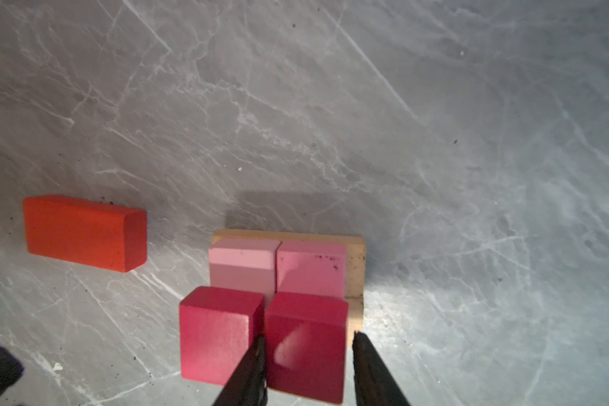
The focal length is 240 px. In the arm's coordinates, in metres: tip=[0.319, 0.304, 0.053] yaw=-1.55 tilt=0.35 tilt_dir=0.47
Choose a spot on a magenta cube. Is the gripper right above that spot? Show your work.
Magenta cube: at (305, 368)
Going straight down, the gripper lands at: (308, 346)
Offset right in the image ≈ 0.001 m
Offset up in the image ≈ -0.002 m
Image right, in the arm's axes = (cos(yaw), sin(yaw)) = (cos(-1.55), sin(-1.55)) = (0.021, -1.000)
Image up, in the arm's axes = (-sin(yaw), cos(yaw)) = (1.000, 0.021)
Move = offset right * image right + offset up * image up = 0.001 * (0.021, -1.000) + (-0.002) * (1.000, 0.021) = (-0.002, -0.001) m
New position = tip + move = (0.319, 0.304) + (-0.002, -0.001) = (0.317, 0.303) m
Distance to move = sqrt((-0.002)^2 + (-0.001)^2) = 0.002 m
Lined up (within 0.02 m)? 0.002 < 0.02, so yes
